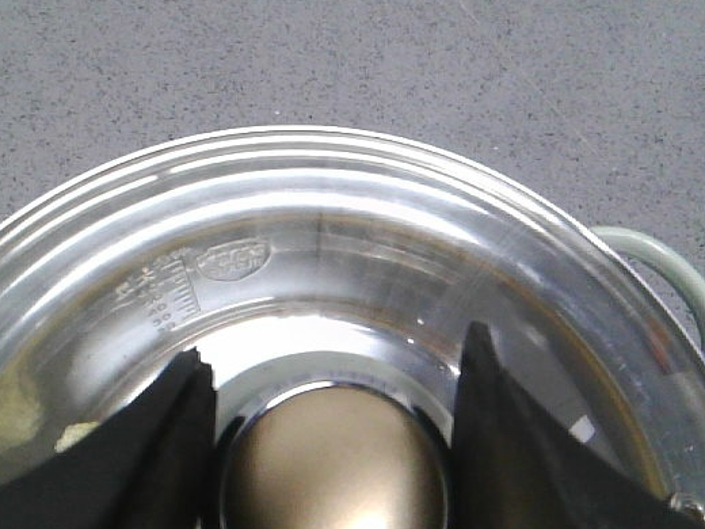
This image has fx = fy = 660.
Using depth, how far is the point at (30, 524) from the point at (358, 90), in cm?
38.4
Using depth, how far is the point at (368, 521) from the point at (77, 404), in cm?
9.8
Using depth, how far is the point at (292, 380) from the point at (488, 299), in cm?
8.2
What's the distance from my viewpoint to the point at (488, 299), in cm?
18.2
